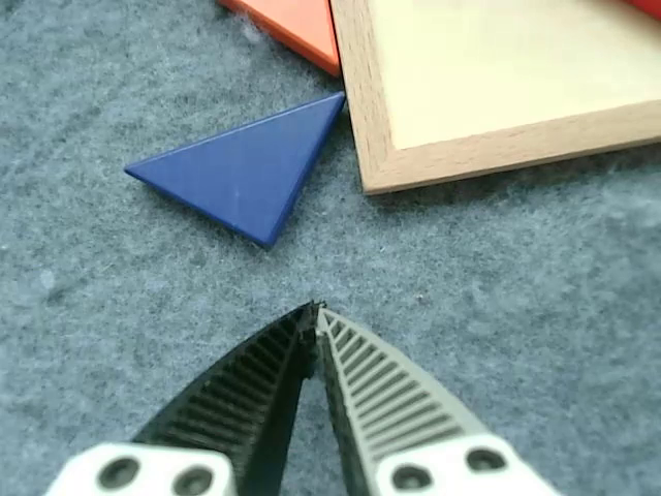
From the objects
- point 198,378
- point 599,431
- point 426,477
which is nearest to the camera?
point 426,477

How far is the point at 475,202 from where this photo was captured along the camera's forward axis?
0.132m

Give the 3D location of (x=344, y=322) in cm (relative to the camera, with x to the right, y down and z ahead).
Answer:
(0.4, 1.9, 11.7)

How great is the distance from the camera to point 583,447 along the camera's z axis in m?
0.126

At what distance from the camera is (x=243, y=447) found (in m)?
0.081

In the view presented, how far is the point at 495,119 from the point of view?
129mm

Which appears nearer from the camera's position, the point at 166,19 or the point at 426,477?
the point at 426,477

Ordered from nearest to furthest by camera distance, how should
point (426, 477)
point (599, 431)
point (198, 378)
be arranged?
point (426, 477) < point (198, 378) < point (599, 431)

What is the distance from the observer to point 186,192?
12.9 centimetres

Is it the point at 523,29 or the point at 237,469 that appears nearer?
the point at 237,469

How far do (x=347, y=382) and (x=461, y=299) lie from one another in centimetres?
4.9

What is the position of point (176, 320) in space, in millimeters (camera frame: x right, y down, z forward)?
(-46, 21, 138)

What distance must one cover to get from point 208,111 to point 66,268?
64mm

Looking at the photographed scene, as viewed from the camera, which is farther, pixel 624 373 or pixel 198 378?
pixel 624 373

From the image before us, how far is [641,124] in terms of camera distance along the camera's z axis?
4.72 inches

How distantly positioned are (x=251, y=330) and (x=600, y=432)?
0.099 m

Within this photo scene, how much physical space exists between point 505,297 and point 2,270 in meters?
0.150

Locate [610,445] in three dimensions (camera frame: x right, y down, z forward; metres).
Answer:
(0.075, 0.053, 0.125)

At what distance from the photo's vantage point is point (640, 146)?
0.128m

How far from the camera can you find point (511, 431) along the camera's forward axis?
0.128m

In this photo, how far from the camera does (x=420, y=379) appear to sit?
0.094 m

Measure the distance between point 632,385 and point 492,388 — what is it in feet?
0.120

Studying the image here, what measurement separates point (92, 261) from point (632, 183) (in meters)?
0.156
